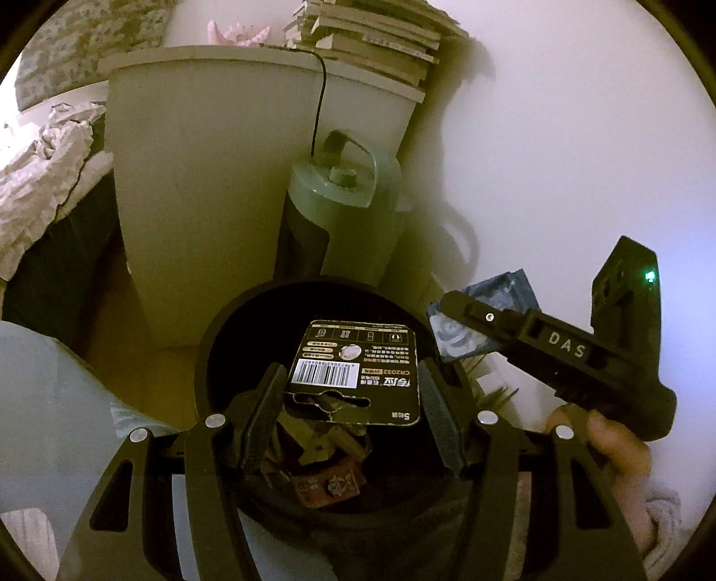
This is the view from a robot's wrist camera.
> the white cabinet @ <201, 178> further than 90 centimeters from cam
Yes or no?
No.
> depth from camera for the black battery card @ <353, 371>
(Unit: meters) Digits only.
0.12
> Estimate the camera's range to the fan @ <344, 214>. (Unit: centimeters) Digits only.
34
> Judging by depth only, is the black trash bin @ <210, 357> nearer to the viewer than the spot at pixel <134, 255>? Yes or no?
Yes.
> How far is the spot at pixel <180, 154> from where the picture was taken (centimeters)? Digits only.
35
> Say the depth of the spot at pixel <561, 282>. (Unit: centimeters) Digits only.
29
